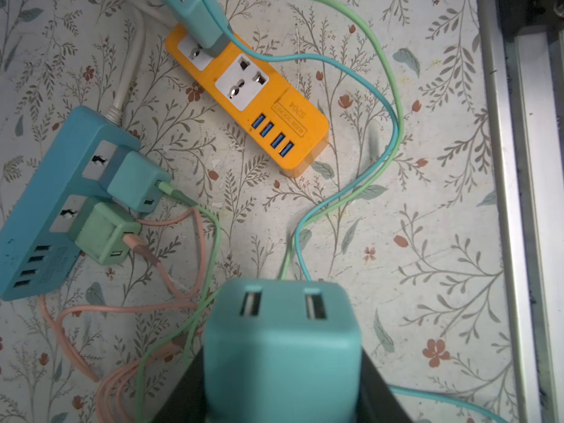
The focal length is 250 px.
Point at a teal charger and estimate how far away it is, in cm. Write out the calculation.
Position in the image: (280, 336)
Endpoints: (203, 350), (361, 350)
Apparent size = 361 - 203 = 158 px
Physical size ≈ 4.2 cm
Distance = focal length * physical size / apparent size = 250 * 4.2 / 158 = 6.6 cm
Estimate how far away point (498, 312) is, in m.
0.183
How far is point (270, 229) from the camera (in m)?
0.216
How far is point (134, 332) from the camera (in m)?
0.229
